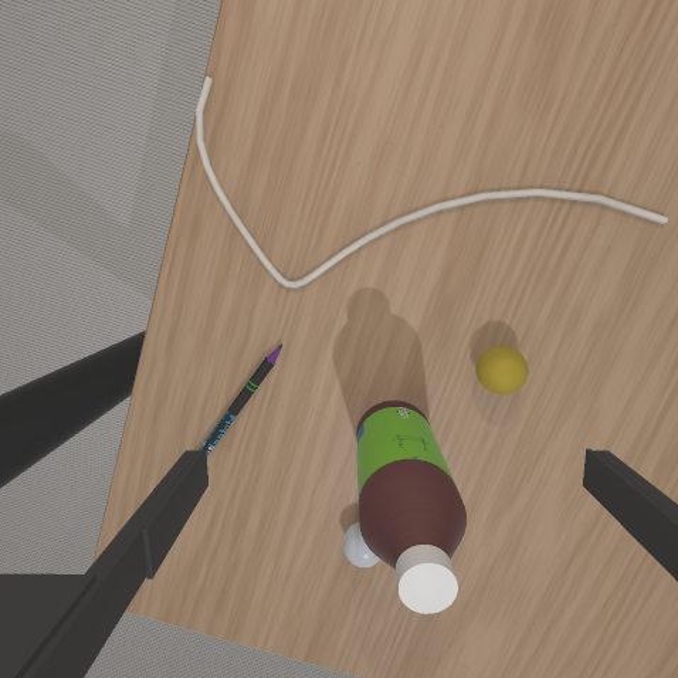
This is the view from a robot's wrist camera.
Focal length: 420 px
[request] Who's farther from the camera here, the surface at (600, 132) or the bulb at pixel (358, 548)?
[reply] bulb at pixel (358, 548)
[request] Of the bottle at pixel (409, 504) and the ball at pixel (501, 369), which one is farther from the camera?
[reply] ball
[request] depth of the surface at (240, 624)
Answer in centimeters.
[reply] 43.3
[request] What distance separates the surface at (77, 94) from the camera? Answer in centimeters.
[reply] 105.0
